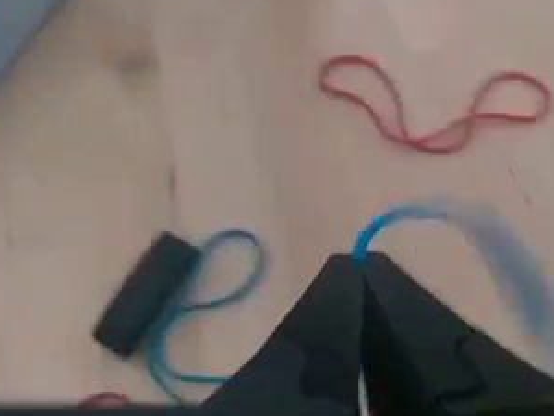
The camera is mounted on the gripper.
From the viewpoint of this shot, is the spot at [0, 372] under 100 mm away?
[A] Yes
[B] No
B
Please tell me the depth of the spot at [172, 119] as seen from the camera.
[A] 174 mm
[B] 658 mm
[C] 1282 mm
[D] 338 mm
D
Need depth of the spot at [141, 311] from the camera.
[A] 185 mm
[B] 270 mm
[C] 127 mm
B
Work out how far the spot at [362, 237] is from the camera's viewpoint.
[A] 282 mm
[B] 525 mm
A
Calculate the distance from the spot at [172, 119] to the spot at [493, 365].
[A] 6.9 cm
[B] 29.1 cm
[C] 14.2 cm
B
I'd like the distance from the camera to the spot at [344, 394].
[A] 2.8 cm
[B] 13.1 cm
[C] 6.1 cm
C
